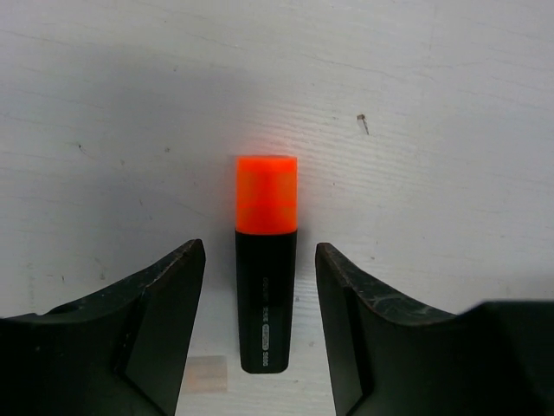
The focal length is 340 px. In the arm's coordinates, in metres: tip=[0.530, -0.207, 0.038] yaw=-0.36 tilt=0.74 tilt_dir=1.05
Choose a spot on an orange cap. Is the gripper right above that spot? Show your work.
Orange cap: at (266, 178)
Going straight down, the gripper lands at: (258, 249)
Offset right in the picture ≈ 0.003 m
Offset up in the picture ≈ 0.031 m
Picture right, in the arm's axes = (cos(yaw), sin(yaw)) = (cos(-0.36), sin(-0.36)) = (0.936, -0.352)
Picture up, in the arm's axes = (-sin(yaw), cos(yaw)) = (0.352, 0.936)
Move = offset right · picture right + offset up · picture up = 0.003 · (0.936, -0.352) + 0.031 · (0.352, 0.936) = (0.014, 0.028) m
New position = tip + move = (0.530, -0.207) + (0.014, 0.028) = (0.544, -0.179) m
Distance to move = √(0.014² + 0.028²) = 0.031 m
Lined up (within 0.02 m)? 0.031 ≥ 0.02, so no
